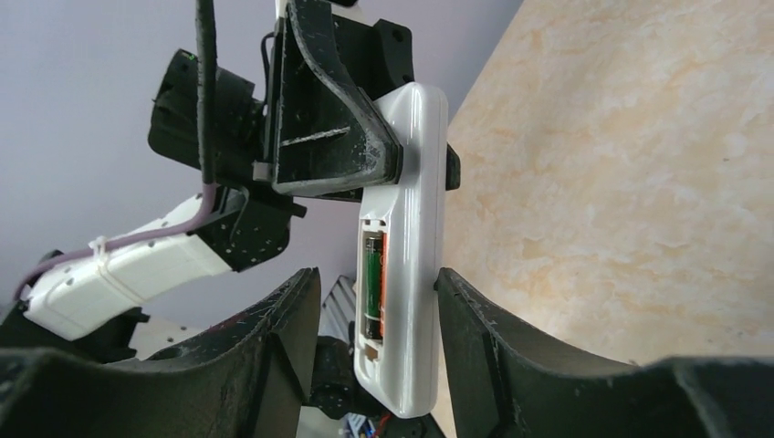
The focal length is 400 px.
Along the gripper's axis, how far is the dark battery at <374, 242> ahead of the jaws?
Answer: Around 0.019 m.
